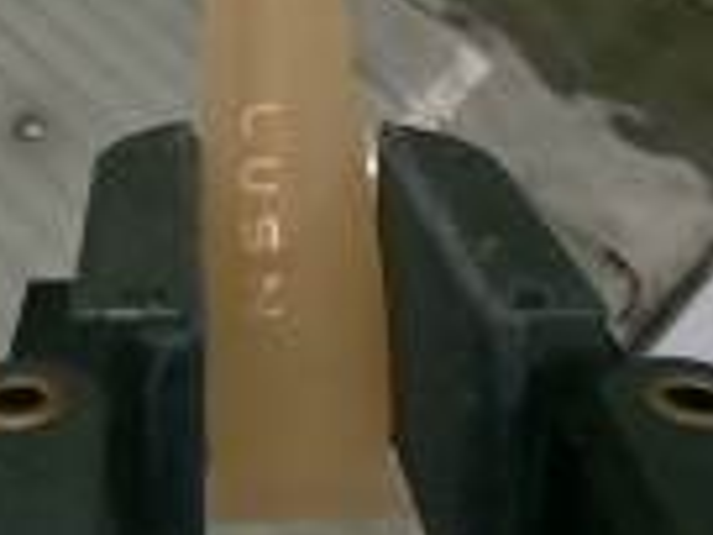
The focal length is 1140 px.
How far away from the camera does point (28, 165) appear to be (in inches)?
9.99

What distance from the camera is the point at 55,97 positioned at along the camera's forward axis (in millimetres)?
263

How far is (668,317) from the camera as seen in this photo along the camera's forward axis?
7.09 inches

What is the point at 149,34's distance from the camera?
27.8cm

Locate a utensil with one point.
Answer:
(275,7)

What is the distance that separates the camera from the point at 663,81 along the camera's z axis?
0.227 metres

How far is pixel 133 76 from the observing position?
0.270 m

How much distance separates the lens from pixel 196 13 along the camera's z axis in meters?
0.288

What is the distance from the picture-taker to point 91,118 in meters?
0.263
